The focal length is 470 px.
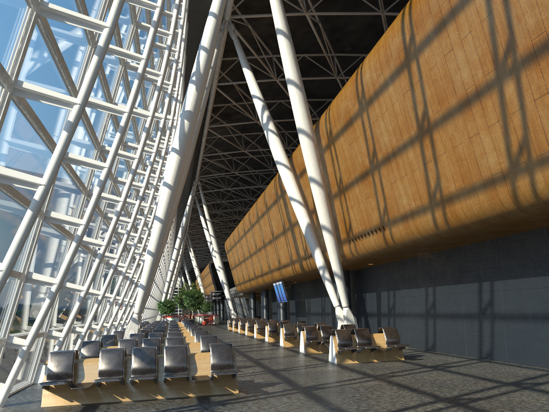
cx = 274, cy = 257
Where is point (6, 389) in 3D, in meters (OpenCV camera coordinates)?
(-4.44, 2.19, 7.83)

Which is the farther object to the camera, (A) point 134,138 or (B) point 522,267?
(A) point 134,138

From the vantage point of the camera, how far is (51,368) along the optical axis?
310 inches

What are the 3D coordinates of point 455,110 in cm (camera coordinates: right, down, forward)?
(364, -295, 950)

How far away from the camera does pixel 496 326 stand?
11821 mm

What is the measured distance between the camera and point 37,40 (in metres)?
6.42

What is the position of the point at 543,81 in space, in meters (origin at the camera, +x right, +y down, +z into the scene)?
(4.22, -2.75, 7.40)

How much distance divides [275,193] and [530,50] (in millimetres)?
16738

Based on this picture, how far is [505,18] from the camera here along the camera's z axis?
7.78 metres

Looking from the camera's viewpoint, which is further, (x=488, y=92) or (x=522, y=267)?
(x=522, y=267)

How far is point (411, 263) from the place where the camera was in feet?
52.4

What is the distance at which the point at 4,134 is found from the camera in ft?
20.1

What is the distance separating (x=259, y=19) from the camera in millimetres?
25567

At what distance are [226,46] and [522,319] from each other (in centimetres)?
2335

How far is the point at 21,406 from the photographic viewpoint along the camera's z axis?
25.6ft

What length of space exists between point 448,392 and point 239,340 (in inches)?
623

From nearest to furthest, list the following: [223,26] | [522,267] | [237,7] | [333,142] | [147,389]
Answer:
1. [147,389]
2. [522,267]
3. [333,142]
4. [223,26]
5. [237,7]

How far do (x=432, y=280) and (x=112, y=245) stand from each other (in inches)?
439

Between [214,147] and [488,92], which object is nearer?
[488,92]

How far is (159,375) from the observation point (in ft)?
27.2

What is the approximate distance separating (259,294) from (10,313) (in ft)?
125

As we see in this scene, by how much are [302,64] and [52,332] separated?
26.2 m

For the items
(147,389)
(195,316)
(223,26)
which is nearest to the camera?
(147,389)
